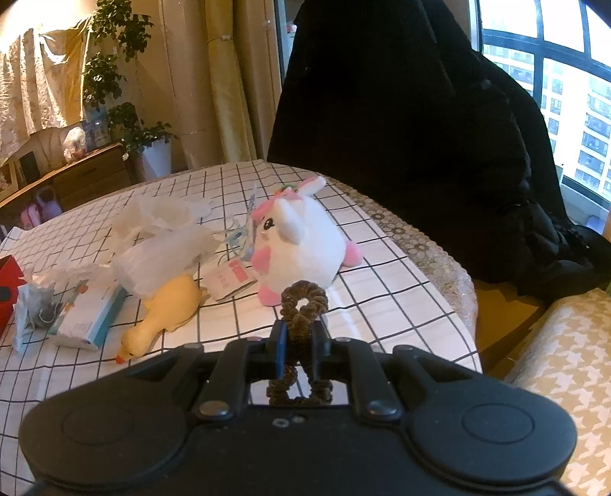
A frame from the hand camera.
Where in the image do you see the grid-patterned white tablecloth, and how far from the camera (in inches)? column 382, row 290, 11.1 in
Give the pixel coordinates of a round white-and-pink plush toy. column 306, row 248
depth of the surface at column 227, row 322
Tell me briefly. The depth is 10.4 in.
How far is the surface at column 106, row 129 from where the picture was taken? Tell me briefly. It's 59.4 in away.
